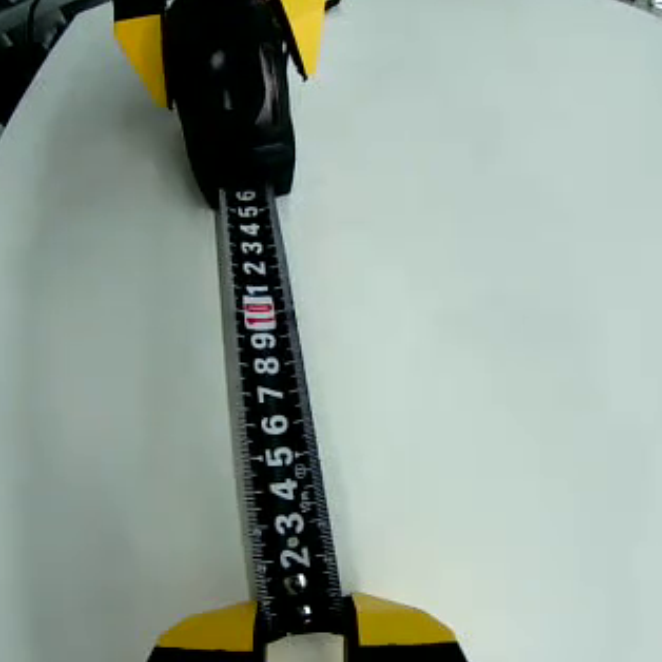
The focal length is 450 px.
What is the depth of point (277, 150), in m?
0.158
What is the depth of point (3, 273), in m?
0.179
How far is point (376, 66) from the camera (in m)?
0.222
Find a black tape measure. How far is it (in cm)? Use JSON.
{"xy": [287, 523], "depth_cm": 12.2}
